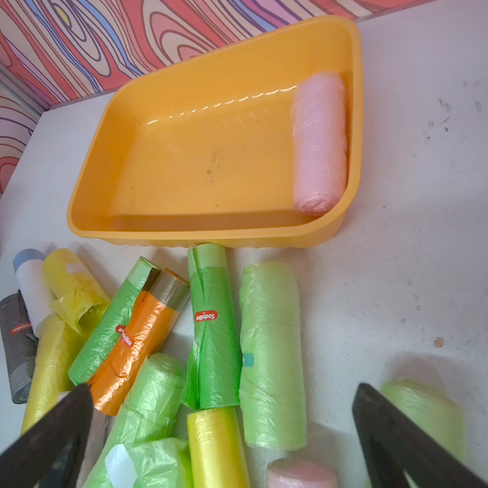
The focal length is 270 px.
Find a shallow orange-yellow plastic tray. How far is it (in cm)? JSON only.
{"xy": [187, 173], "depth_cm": 40.0}
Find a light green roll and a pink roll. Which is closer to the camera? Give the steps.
Light green roll: at (271, 375), depth ≈ 21.8 cm
Pink roll: at (290, 473), depth ≈ 19.1 cm
Compare the depths: 19.1 < 21.8
Closer: pink roll
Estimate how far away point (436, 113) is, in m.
0.285
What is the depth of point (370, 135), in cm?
30.7
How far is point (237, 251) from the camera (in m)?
0.320
